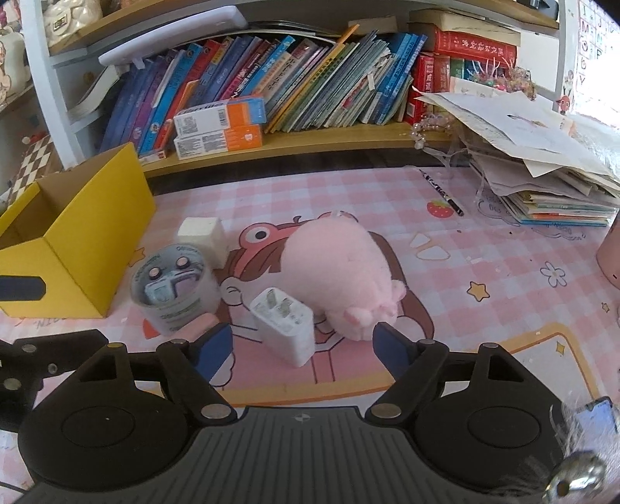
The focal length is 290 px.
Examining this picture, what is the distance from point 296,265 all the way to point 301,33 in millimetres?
386

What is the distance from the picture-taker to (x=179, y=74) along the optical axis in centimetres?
38.7

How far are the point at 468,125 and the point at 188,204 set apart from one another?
38.5 centimetres

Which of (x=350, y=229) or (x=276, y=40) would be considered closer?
(x=350, y=229)

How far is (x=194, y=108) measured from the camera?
1.339ft

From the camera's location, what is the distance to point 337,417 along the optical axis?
0.174ft

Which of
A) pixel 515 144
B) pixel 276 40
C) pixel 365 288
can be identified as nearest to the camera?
pixel 365 288

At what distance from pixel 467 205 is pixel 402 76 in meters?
0.255

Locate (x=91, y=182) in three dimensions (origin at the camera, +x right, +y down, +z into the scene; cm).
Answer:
(-23.1, -8.4, 25.1)

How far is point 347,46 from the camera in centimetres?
38.0

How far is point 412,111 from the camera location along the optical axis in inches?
18.02

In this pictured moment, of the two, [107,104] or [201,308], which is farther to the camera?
[107,104]

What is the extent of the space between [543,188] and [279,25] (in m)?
0.456

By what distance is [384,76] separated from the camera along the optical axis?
0.414 m

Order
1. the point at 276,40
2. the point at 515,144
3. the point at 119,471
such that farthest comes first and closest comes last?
the point at 276,40, the point at 515,144, the point at 119,471

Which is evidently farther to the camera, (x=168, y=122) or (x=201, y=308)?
(x=168, y=122)

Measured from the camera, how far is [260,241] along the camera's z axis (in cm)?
32.9

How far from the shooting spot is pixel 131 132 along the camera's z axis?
443 mm

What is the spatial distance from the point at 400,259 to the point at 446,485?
10.69 inches

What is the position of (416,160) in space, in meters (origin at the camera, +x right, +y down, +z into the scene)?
(0.210, -0.177, 0.474)

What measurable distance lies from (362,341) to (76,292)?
0.927 ft

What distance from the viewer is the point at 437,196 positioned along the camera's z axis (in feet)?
1.212

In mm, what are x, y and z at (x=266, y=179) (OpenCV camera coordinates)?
(-53, -122, 436)
